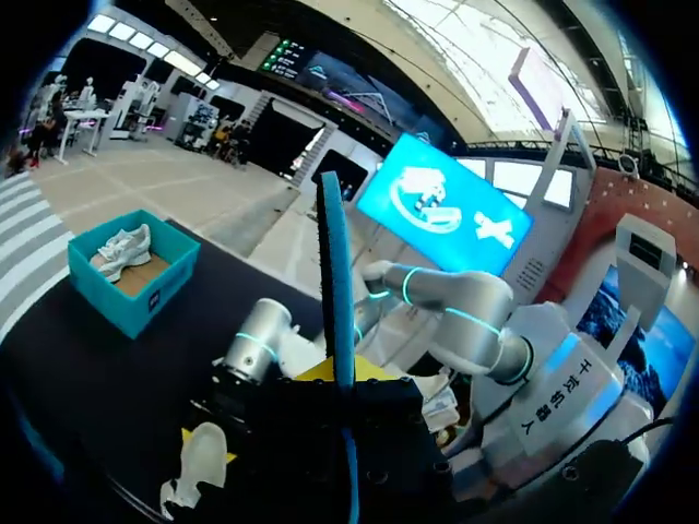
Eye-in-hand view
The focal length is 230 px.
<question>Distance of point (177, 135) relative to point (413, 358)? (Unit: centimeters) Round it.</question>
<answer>748 cm.</answer>
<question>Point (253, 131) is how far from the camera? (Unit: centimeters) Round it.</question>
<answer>581 cm.</answer>
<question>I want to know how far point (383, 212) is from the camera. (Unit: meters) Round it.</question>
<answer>1.48 m.</answer>
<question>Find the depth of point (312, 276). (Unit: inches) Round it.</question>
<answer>128 in.</answer>
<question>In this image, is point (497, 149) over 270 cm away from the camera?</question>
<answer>Yes.</answer>
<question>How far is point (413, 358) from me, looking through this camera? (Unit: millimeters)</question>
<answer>1973 mm.</answer>
